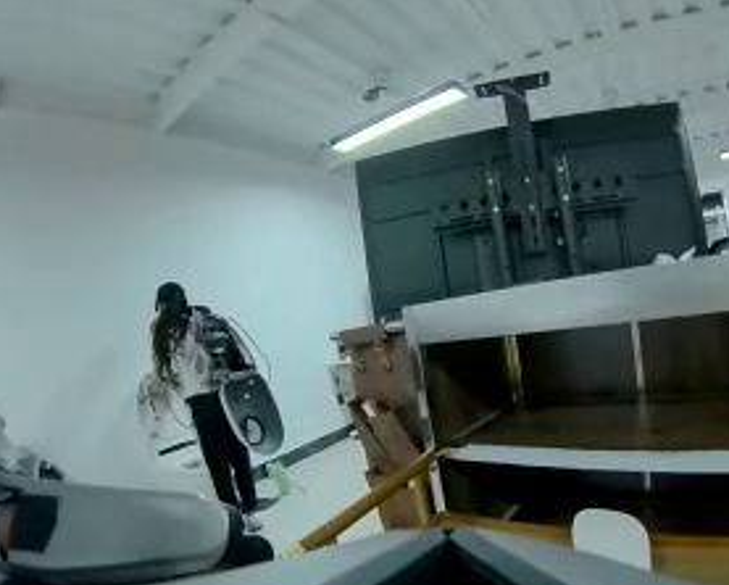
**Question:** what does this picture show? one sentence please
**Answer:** a tilted view of a room where a person with long dark hair and a dark cap stands near a white wall, with the back of a large mounted screen and some open shelves on the right.

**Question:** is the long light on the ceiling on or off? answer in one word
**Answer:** on

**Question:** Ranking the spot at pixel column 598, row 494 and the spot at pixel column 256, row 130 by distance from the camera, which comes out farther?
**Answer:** The spot at pixel column 256, row 130.

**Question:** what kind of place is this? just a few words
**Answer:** indoor room with white walls

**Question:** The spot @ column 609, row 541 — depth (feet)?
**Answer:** 1.4 ft.

